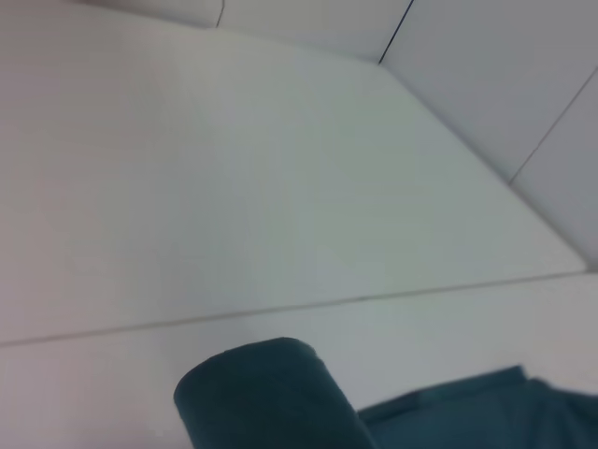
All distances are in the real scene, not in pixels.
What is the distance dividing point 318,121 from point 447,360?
0.42 metres

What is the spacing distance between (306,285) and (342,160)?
0.934 ft

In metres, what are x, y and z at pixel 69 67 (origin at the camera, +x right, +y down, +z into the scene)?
(-0.259, -0.187, 0.669)

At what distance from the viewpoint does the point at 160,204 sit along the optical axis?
0.55 meters

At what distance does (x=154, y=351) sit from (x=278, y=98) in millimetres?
522

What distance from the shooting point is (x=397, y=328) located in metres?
0.56

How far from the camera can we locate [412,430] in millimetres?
460

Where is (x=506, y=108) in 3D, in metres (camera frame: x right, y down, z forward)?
(0.361, -0.203, 0.967)

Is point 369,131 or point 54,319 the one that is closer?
point 54,319

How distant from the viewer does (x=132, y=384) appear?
15.31 inches

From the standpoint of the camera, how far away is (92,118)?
61.0 centimetres

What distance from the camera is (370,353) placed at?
1.683ft

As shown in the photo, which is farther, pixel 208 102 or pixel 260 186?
pixel 208 102

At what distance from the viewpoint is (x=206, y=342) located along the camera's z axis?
0.44 meters

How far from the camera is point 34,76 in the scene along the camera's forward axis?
0.62 metres

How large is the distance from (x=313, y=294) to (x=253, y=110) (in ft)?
1.11

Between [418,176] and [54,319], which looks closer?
[54,319]
